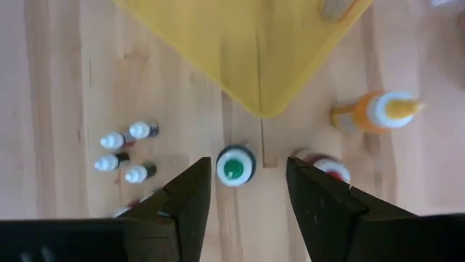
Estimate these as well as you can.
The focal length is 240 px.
Query: How far are the gripper fingertips from the green-capped food coloring bottle near <234, 167>? A rough figure will do.
Result: I'd put it at 7cm.
